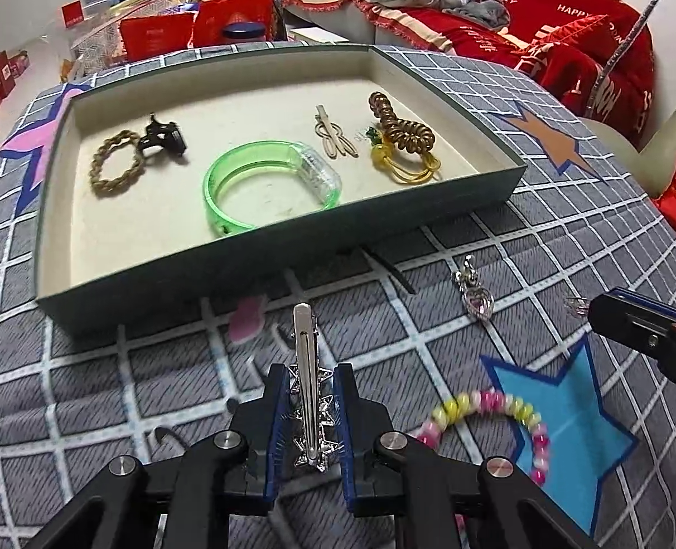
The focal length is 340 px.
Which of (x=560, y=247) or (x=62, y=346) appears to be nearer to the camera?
(x=62, y=346)

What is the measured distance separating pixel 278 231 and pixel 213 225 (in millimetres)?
54

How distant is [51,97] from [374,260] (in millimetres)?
410

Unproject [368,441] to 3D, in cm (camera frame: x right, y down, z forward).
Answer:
(0.8, 4.1, 7.7)

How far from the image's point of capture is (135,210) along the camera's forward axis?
17.2 cm

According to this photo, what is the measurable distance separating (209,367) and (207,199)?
8.4 cm

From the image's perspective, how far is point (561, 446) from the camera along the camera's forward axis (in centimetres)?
13.2

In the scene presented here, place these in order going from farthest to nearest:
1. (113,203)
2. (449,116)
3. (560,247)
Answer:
1. (449,116)
2. (560,247)
3. (113,203)

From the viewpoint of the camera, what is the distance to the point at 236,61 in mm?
250

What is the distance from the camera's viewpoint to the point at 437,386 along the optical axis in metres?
0.144

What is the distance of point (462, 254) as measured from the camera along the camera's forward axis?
191 millimetres

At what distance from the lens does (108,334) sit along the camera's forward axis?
0.428 feet

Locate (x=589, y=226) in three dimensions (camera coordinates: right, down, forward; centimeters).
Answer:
(22.1, -4.4, 24.1)

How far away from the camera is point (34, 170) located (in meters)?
0.185

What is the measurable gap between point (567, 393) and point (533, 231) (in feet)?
0.384

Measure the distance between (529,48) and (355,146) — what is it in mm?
1047

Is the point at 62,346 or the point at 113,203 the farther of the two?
the point at 113,203

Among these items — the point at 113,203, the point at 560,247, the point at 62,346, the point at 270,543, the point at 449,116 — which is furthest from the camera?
the point at 449,116

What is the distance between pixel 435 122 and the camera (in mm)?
267

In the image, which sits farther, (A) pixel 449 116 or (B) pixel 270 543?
(A) pixel 449 116

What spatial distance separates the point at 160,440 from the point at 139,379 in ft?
0.091

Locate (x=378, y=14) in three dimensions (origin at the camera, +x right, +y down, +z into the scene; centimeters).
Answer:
(20.1, -114.2, 119.3)

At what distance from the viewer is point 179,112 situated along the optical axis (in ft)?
0.770
